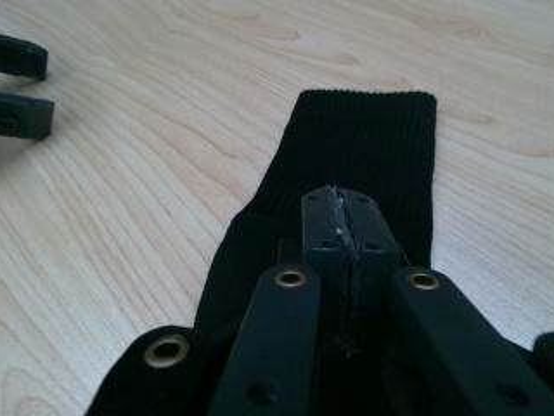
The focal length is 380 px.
Query: Less than 30 centimeters between the lens and the spot at (476, 127)?
Result: Yep
Query: Which sits in front relative to the camera, the black sock at (362, 148) or the spot at (419, 28)?
Result: The black sock at (362, 148)
Query: Estimate the distance that separates the black sock at (362, 148) and the spot at (348, 288).
Result: Approximately 11.1 centimeters
Query: Tell me how far into the scene the spot at (194, 248) sits, measured from the camera.
Result: Approximately 16.9 centimeters
Query: The spot at (281, 186) from the spot at (419, 28), distance?
Result: Approximately 14.1 centimeters
Query: From the camera, how far is the spot at (348, 288)?
Result: Approximately 8.3 centimeters
Query: What is the distance between the camera and the spot at (75, 318)?
Result: Approximately 16.2 centimeters
Query: How far from the camera would you say the spot at (25, 104) is?
Result: Approximately 21.6 centimeters
